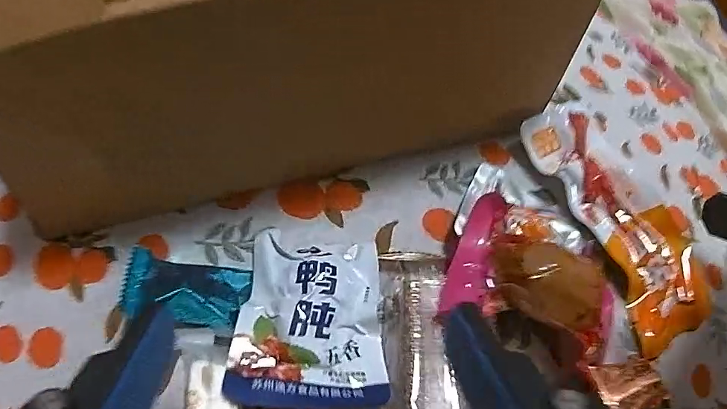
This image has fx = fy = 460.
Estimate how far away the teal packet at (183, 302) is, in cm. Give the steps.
True span ≈ 2.8 cm
Edge pixels: (180, 324), (190, 263)
Span in pixels = √((190 - 180)² + (324 - 263)²) = 62 px
Distance = focal length · true span / span in pixels = 460 · 2.8 / 62 = 20.8 cm
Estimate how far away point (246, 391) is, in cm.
16.7
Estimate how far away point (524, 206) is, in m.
0.241
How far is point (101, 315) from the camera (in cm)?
19.8
